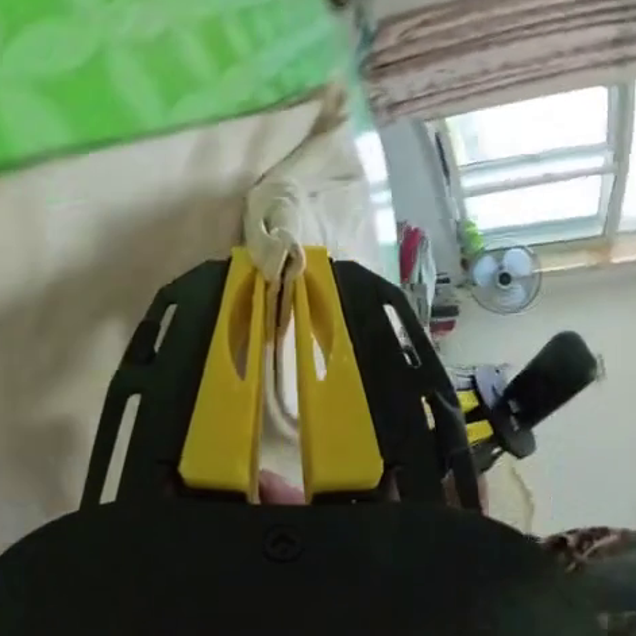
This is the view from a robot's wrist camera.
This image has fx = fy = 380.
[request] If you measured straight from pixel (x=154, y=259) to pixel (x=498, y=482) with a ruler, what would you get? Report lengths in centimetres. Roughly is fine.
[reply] 308 cm
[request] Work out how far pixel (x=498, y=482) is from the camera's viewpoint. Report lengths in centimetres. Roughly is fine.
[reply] 258 cm
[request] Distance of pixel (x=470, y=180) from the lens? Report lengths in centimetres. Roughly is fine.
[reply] 270 cm
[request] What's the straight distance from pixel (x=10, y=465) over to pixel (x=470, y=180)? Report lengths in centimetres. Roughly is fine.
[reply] 311 cm
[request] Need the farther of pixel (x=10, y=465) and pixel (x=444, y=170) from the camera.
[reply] pixel (x=444, y=170)
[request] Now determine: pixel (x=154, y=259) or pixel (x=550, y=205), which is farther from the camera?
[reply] pixel (x=550, y=205)
